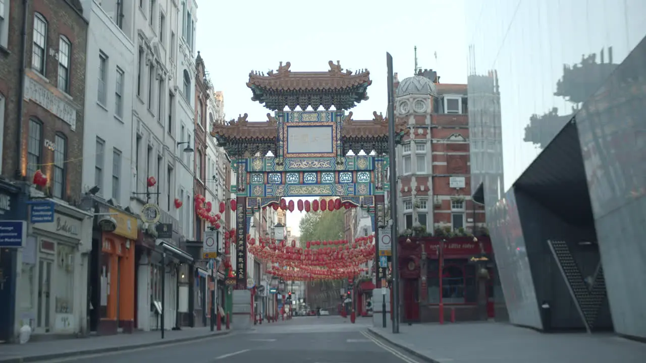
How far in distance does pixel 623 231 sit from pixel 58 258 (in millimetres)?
17353

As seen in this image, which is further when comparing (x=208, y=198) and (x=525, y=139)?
(x=208, y=198)

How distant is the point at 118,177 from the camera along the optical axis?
32219 mm

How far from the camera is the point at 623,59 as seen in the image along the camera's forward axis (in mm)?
16141

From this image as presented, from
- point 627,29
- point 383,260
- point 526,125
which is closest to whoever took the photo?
point 627,29

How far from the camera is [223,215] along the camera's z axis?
6800 centimetres

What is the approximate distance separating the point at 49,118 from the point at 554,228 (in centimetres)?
1767

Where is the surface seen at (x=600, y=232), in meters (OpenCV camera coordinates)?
(6.96, 1.29, 19.95)

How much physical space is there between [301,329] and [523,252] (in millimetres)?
16161

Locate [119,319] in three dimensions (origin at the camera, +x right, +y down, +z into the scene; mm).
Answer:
(-8350, 5695, 32688)

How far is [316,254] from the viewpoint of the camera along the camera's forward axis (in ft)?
194

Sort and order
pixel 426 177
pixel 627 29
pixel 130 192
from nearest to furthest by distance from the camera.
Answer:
pixel 627 29
pixel 130 192
pixel 426 177

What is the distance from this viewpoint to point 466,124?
5519 centimetres

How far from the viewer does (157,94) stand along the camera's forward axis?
3950cm

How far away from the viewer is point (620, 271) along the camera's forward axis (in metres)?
19.3

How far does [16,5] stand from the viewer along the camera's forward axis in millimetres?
22688

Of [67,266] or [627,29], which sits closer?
[627,29]

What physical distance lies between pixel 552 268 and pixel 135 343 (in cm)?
1476

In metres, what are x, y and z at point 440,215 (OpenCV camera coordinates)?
(7.99, 2.31, 53.94)

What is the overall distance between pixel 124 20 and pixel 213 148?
2711 centimetres

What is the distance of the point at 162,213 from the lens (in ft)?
128

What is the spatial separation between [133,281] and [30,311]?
1029 centimetres
